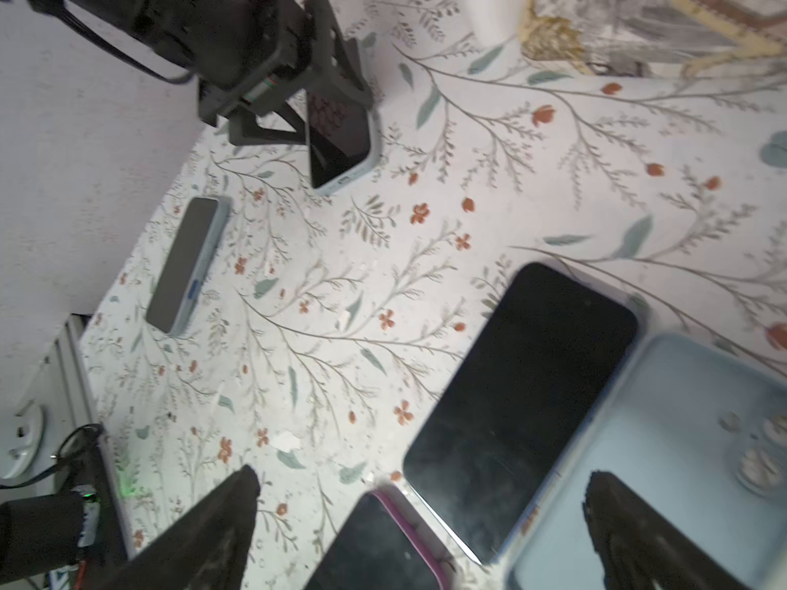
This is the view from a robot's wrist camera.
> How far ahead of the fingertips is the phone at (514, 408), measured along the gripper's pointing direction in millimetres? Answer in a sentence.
Moving straight along its axis, the tool tip reaches the level of the phone at (514, 408) after 81 millimetres.
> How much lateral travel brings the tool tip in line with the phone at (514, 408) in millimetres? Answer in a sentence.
To be in line with the phone at (514, 408), the fingertips should slide 49 millimetres to the right.
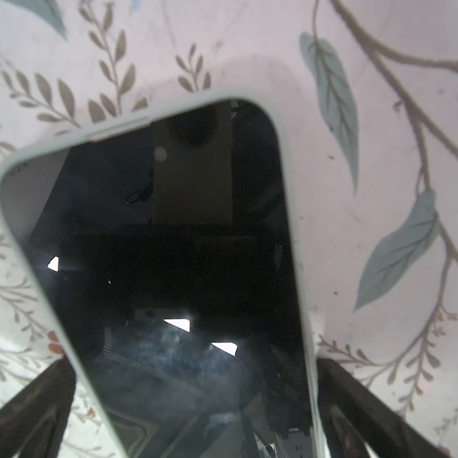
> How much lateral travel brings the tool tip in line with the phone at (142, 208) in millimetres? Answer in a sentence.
To be in line with the phone, the fingertips should slide 16 millimetres to the left.
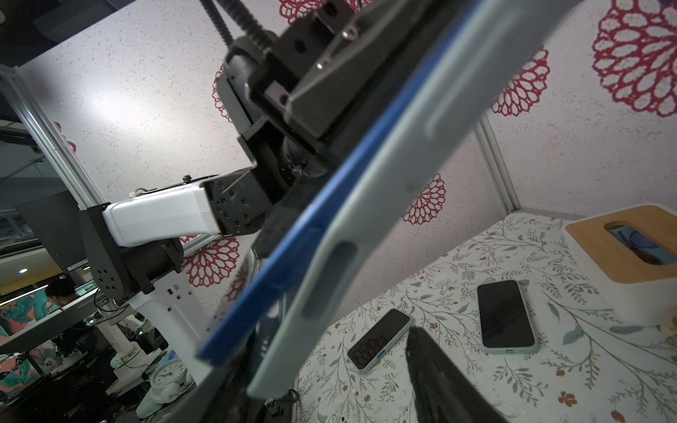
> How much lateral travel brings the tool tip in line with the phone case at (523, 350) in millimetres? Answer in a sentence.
To be in line with the phone case at (523, 350), the fingertips should slide 274 millimetres to the right.
